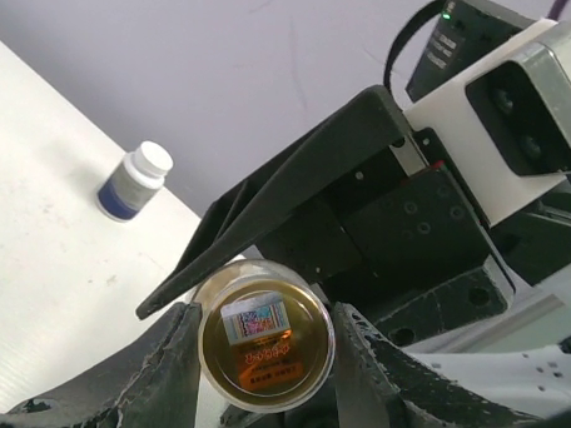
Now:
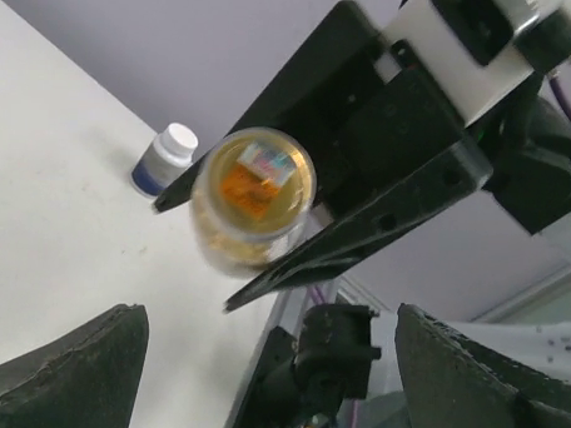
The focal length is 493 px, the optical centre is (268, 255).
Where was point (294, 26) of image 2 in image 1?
[275, 46]
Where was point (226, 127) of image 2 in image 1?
[197, 145]
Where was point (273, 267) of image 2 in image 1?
moved
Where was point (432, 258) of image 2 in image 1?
hidden
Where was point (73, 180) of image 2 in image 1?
[33, 201]
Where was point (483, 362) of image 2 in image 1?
on the gripper
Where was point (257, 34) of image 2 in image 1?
[235, 51]
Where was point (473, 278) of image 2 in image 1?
hidden
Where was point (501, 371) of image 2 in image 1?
on the gripper
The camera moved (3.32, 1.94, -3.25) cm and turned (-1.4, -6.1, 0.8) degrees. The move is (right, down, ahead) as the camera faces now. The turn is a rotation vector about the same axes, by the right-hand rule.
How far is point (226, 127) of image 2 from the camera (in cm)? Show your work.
In image 1: (197, 145)
Lens distortion: small
Corrected for the turn = (197, 145) rotated by (1.4, 6.1, -0.8) degrees = (248, 134)
Disparity in x = 248 - 226 = 22 px
Pixels from centre = 248 - 268 = -20 px
Depth = (focal length * move right - pixels from centre * move ahead) / disparity = (493 * 3.32 - (-20) * (-3.25)) / 22 = (1636.76 - 65) / 22 = 1571.76 / 22 = 71.4 cm
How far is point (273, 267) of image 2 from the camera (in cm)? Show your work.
In image 1: it moved, so can't triangulate
Depth by eye ~ 21.7 cm
